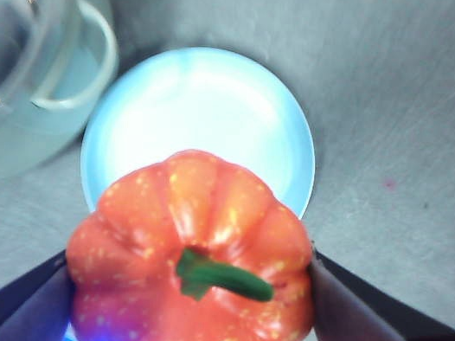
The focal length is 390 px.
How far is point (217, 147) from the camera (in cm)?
36.1
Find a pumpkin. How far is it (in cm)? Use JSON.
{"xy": [192, 234], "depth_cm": 9.9}
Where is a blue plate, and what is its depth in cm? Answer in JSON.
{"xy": [201, 106], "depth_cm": 36.1}
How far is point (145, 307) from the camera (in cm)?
9.5
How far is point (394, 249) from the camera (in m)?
0.353
